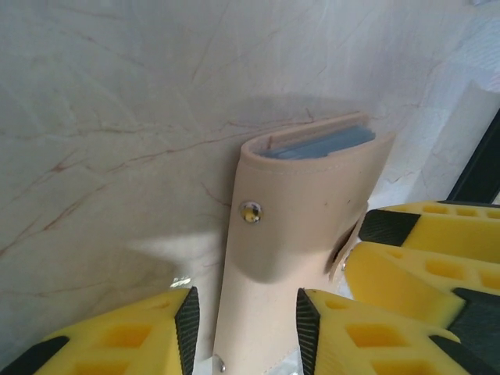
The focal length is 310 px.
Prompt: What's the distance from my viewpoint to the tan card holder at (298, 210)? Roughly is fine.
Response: The depth is 8 cm.

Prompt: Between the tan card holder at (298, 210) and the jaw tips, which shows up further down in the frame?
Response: The jaw tips are further down in the frame.

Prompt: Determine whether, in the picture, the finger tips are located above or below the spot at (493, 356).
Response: The finger tips appear above the spot at (493, 356) in the picture.

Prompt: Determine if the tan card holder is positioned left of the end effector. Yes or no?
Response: No

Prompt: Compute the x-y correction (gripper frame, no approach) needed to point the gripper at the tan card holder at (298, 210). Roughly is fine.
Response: Shift 1 cm to the right and 3 cm up.

